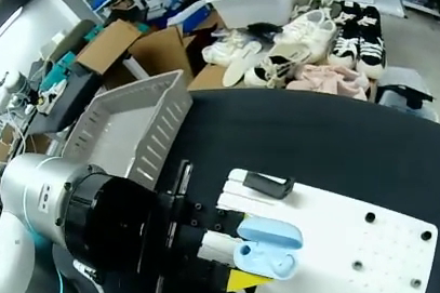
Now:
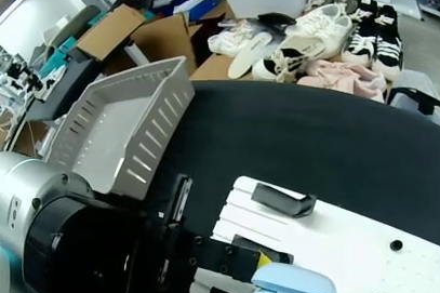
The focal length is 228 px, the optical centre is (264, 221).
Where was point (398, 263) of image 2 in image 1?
[374, 233]
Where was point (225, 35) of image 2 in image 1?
[217, 45]
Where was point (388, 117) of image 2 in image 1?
[367, 111]
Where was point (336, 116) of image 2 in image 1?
[315, 113]
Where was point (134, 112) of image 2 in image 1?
[140, 121]
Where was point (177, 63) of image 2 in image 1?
[176, 75]
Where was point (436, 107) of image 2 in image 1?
[424, 101]
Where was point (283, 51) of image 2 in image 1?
[272, 58]
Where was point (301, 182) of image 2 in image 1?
[287, 171]
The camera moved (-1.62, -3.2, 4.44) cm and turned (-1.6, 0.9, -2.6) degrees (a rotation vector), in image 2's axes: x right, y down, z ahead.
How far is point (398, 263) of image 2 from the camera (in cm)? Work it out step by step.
In image 1: (374, 233)
Lens distortion: too large to triangulate
Estimated depth ≈ 21.3 cm
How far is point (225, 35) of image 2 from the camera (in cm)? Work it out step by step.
In image 1: (217, 45)
Lens distortion: too large to triangulate
Estimated depth ≈ 65.8 cm
